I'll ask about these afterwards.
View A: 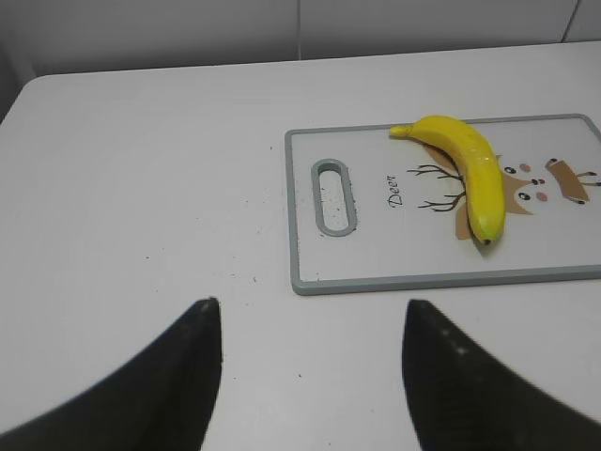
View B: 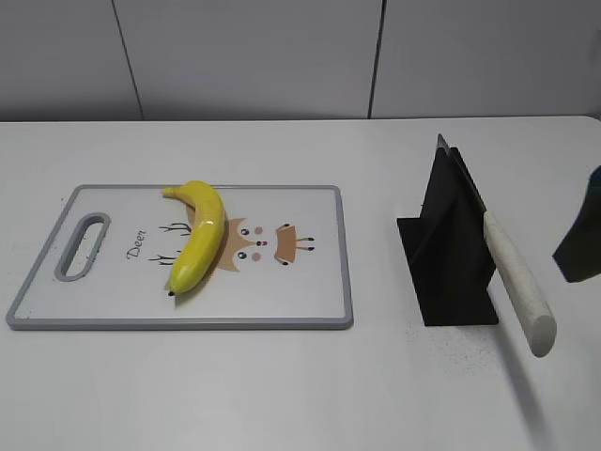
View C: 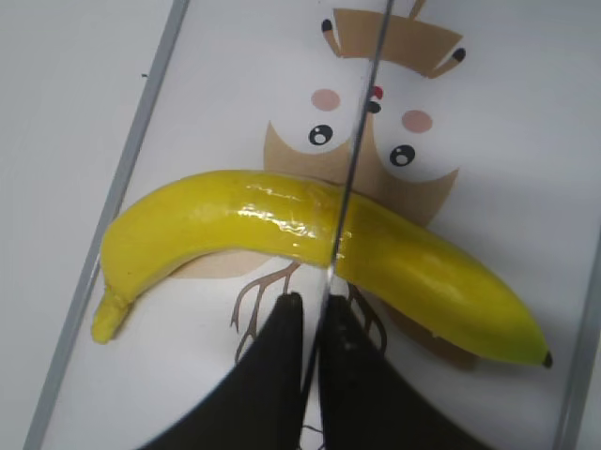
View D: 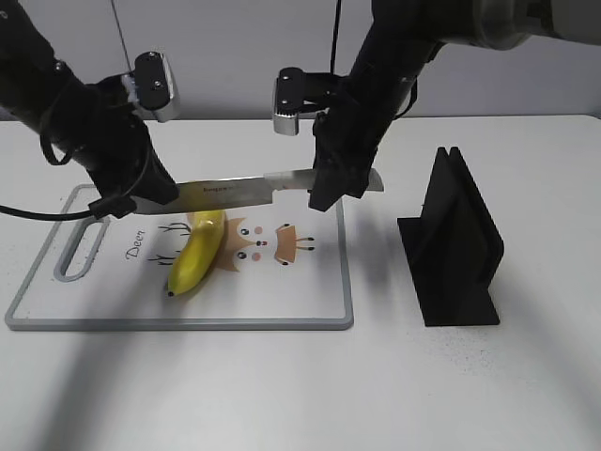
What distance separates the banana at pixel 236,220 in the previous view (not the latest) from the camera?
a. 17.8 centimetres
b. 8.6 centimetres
a
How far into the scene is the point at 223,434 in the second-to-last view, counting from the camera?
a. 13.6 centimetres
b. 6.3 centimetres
b
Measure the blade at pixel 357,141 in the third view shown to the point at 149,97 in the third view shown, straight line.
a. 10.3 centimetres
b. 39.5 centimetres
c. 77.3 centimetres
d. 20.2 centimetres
a
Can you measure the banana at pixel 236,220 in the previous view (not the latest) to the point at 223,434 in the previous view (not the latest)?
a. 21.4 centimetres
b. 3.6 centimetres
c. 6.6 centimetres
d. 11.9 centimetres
d
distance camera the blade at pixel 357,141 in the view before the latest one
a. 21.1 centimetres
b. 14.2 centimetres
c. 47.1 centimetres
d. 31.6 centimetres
a
